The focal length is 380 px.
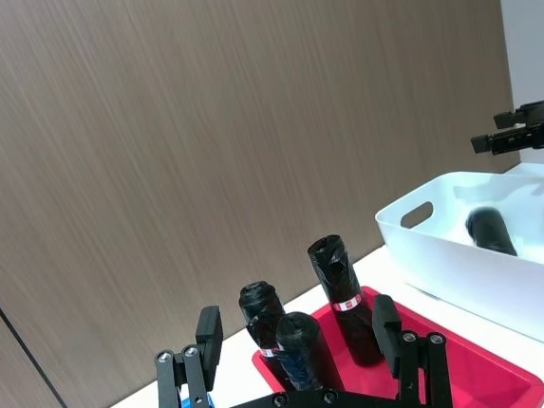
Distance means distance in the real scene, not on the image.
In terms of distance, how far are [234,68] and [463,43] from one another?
0.479 m

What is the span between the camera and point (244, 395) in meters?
0.493

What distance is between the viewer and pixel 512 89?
0.776 meters

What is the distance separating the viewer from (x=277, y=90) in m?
0.580

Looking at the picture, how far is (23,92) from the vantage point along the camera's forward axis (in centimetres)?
45.0

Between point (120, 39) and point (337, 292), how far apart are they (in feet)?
1.380

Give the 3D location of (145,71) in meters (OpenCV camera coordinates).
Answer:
(-0.170, -0.179, 0.500)

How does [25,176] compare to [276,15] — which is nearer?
[25,176]

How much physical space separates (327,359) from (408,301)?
0.918 feet

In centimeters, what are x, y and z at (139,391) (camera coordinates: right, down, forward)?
(-19.7, 27.8, 56.7)

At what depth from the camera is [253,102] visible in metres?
0.567

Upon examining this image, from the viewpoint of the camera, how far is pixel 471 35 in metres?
0.714

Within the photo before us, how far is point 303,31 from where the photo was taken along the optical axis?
58.0 centimetres

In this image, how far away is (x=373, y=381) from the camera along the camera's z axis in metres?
0.438

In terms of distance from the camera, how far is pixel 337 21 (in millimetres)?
600

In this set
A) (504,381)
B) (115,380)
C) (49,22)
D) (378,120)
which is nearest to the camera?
(504,381)

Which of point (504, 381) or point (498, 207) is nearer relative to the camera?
point (504, 381)

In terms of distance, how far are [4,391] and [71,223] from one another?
228mm

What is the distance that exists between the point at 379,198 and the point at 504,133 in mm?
327

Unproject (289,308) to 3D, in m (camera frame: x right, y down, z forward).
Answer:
(0.029, 0.178, 0.642)

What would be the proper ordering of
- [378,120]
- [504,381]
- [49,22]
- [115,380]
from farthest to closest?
1. [378,120]
2. [115,380]
3. [49,22]
4. [504,381]

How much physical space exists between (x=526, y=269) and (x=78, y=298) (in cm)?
53.9

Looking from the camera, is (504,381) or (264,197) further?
(264,197)
